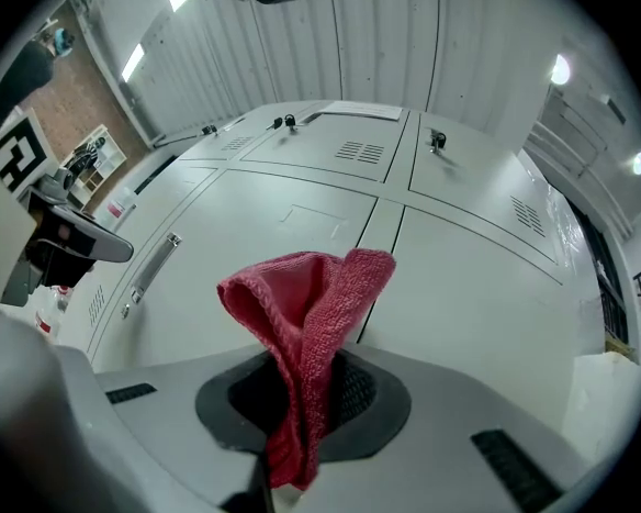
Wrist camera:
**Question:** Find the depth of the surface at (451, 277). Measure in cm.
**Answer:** approximately 12.4 cm

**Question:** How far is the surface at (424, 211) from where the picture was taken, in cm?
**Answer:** approximately 16.4 cm

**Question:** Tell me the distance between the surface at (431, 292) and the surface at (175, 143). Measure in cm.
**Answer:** approximately 433.9 cm

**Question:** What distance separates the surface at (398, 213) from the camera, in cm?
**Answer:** approximately 16.3 cm

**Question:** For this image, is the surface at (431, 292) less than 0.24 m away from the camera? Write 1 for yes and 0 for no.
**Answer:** 1

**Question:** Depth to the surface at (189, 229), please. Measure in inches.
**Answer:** approximately 7.2 in

